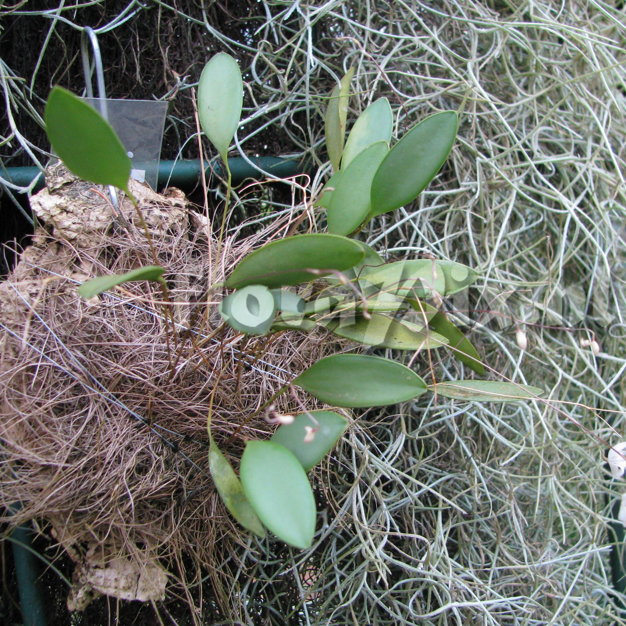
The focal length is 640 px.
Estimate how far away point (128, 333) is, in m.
0.225
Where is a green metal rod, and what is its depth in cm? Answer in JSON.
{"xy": [182, 172], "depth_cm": 26.6}
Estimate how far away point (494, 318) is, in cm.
30.2
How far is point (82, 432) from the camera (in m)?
0.220
